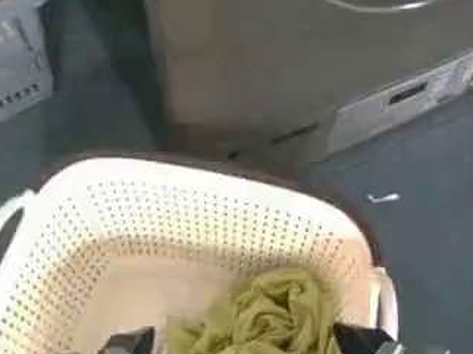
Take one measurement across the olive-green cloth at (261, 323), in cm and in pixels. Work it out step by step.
True span ~ 21.0 cm
Edges: (164, 327), (333, 321)
Span in the image = sqrt((333 - 164)**2 + (327 - 321)**2) = 169 px
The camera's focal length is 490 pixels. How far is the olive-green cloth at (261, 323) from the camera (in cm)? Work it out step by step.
Distance = focal length * true span / span in the image = 490 * 21.0 / 169 = 60.9 cm
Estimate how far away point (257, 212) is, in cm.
55.3
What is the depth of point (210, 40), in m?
0.495
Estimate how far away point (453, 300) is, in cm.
65.3
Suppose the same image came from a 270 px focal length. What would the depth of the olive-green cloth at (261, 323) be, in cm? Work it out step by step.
Distance = focal length * true span / span in the image = 270 * 21.0 / 169 = 33.6 cm
